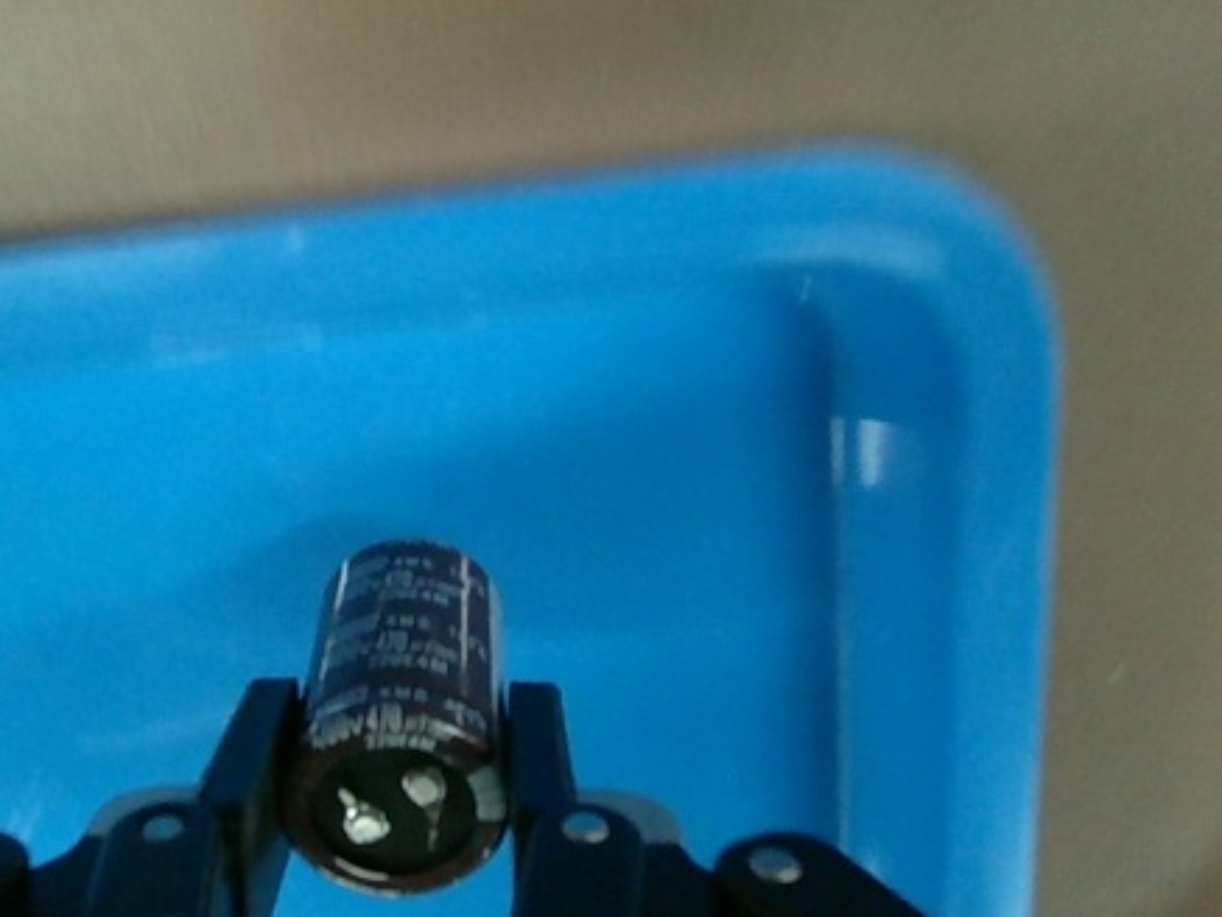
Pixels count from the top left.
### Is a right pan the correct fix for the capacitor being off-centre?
no

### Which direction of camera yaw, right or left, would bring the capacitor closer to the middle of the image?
left

